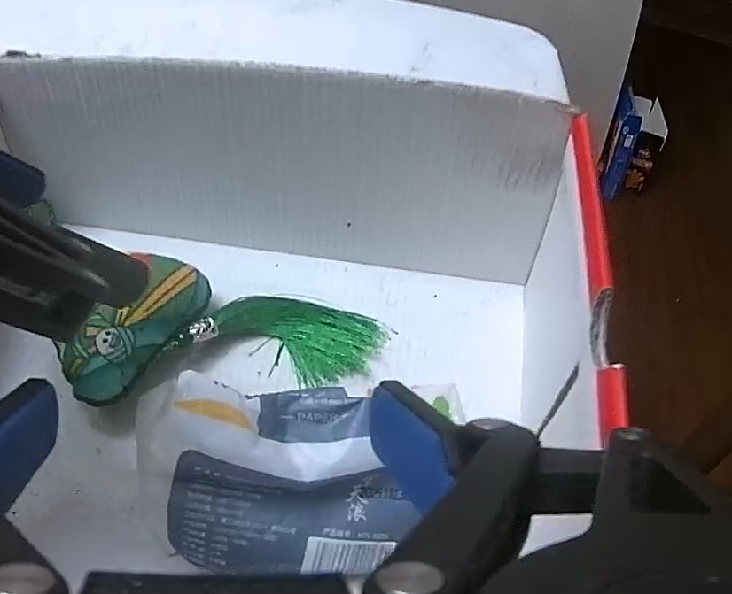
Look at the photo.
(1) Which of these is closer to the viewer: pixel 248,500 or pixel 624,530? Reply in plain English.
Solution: The closer one is pixel 624,530.
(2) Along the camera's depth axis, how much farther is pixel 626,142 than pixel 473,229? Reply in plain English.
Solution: The gap is 1.068m.
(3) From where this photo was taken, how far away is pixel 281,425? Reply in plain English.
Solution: 0.210m.
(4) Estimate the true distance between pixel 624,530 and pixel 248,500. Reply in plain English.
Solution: Best guess: 0.159m.
